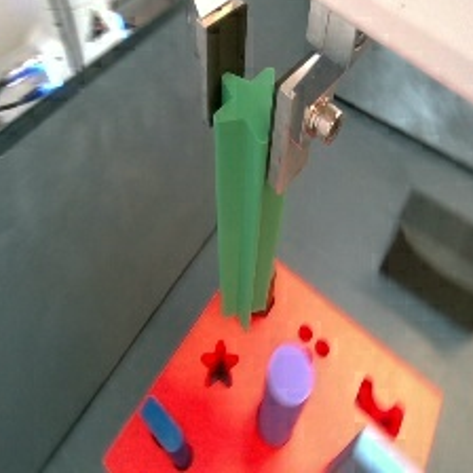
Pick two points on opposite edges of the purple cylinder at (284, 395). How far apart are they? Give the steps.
Physical size ≈ 2.8 cm
Edge pixels: (265, 391), (304, 399)
Size in pixels = √((304 − 265)² + (399 − 391)²) = 40 px
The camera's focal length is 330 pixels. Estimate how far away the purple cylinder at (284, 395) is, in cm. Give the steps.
Depth = focal length × physical size ÷ size in pixels = 330 × 2.8 ÷ 40 = 23.1 cm
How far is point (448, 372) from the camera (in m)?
0.382
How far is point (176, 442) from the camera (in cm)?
25.8
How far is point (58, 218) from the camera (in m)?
0.352
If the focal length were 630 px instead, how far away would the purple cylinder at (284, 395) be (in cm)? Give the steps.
Depth = focal length × physical size ÷ size in pixels = 630 × 2.8 ÷ 40 = 44.1 cm
